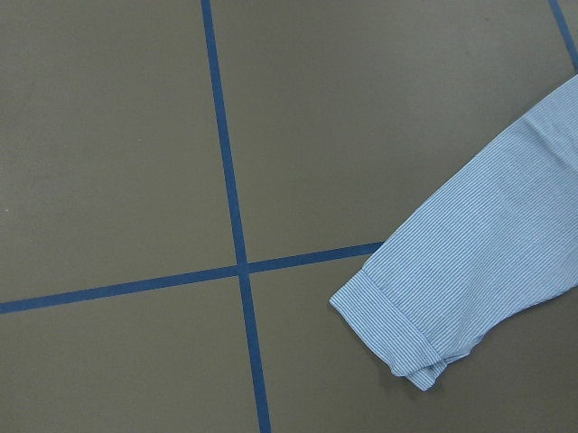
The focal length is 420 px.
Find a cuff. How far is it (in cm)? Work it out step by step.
Position in the image: (382, 327)
Edges: (344, 285), (434, 382)
Size in the image = sqrt((434 - 344)^2 + (382 - 285)^2) = 132 px
True size ≈ 11.5 cm
Distance from the camera = focal length * true size / size in the image = 420 * 11.5 / 132 = 36.6 cm
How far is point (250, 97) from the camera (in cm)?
44.5
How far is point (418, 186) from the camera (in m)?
0.426
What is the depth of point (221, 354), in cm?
38.0
